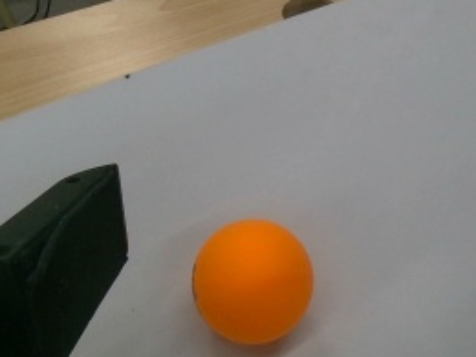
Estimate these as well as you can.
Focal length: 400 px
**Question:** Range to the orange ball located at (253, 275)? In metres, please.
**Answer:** That's 0.121 m.

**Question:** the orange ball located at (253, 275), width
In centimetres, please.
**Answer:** About 3.8 cm, judging by the image.

